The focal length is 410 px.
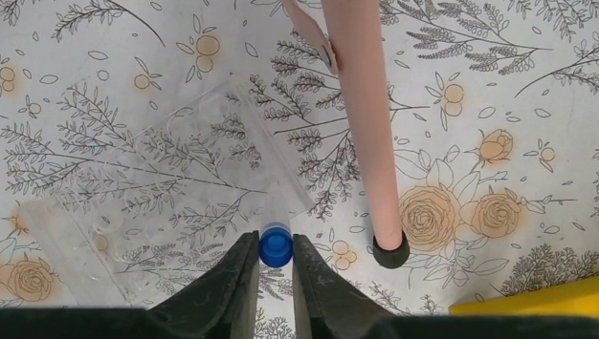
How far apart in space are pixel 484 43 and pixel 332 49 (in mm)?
158

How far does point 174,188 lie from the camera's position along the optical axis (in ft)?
0.767

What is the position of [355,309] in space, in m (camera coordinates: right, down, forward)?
(0.011, 0.027, 0.079)

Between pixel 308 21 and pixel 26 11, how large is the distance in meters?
0.198

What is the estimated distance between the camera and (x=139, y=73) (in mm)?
228

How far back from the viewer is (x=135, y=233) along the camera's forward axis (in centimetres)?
23.6

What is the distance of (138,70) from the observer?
22.8 cm

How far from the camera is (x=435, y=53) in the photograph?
0.756 ft

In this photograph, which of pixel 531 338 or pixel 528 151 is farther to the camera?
pixel 528 151

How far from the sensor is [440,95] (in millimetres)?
232

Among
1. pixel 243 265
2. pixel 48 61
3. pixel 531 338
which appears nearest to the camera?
pixel 531 338

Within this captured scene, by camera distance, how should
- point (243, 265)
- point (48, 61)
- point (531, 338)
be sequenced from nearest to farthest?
point (531, 338) → point (243, 265) → point (48, 61)

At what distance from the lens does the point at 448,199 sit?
0.779ft

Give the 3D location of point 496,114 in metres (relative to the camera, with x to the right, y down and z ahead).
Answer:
(0.108, -0.030, 0.234)

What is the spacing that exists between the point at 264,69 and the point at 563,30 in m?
0.162

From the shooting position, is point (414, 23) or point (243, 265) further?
point (414, 23)

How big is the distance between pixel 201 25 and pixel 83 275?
16.2 centimetres

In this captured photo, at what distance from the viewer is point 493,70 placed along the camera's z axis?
9.12 inches

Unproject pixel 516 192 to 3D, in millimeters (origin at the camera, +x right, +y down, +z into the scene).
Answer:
(123, 13, 238)

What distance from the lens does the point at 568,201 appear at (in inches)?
9.40

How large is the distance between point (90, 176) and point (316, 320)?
0.204m

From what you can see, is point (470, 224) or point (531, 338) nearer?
point (531, 338)
